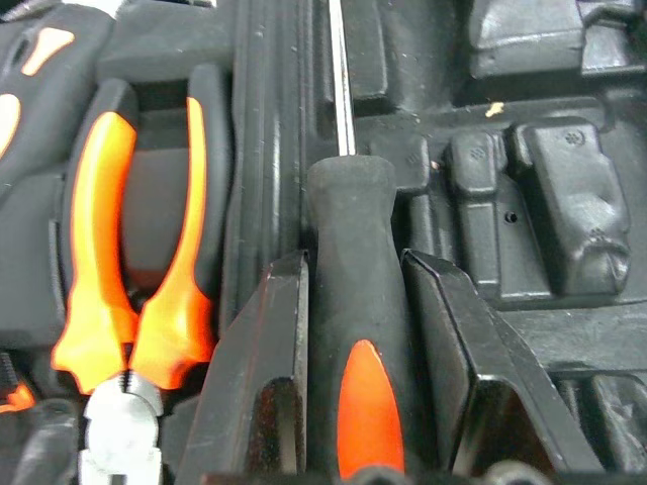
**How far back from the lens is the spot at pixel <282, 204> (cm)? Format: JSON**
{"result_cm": 11.3}

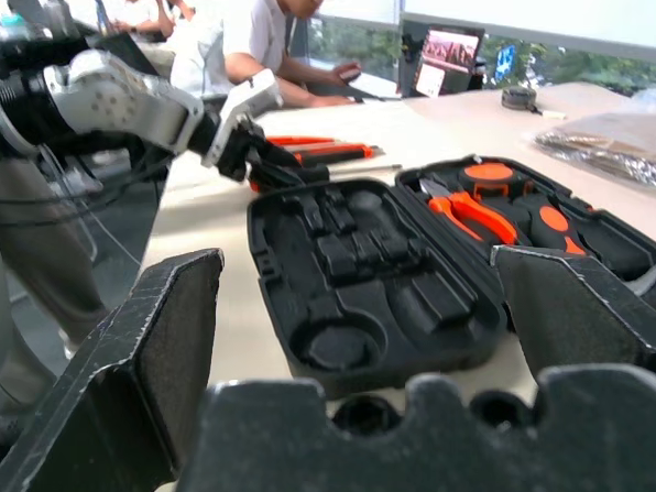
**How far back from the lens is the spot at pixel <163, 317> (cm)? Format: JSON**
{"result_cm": 6.6}

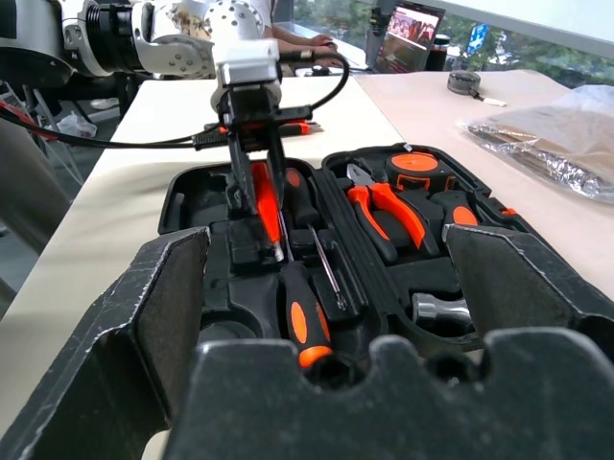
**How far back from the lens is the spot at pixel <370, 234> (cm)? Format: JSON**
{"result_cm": 30.5}

